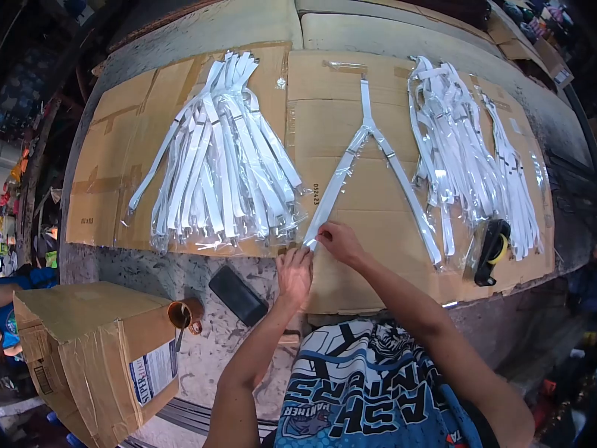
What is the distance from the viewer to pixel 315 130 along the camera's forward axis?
23.83 inches

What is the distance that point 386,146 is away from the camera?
23.03 inches

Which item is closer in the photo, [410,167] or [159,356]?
[159,356]

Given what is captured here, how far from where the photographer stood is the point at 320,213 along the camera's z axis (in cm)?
56.9

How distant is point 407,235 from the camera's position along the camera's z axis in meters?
0.556

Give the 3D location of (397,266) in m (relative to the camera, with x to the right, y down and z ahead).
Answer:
(0.252, 0.107, 0.542)

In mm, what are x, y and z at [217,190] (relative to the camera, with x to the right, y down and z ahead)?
(-208, -86, 565)

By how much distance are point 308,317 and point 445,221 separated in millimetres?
454

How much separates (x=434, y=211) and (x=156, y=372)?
0.866m

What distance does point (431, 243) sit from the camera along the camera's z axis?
0.542 metres

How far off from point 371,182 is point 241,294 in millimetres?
449

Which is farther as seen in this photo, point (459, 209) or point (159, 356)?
point (459, 209)

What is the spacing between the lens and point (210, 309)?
568mm

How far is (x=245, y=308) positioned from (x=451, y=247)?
574 millimetres

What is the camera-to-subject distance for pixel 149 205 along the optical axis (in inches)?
22.99

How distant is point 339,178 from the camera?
57.8 cm

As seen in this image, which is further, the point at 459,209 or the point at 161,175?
the point at 161,175

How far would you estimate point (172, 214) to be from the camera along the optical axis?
0.541 meters

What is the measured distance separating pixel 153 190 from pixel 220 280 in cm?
34.2

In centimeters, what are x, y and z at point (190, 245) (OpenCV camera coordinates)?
(-28.7, 5.7, 56.5)

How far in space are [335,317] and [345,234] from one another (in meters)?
0.217
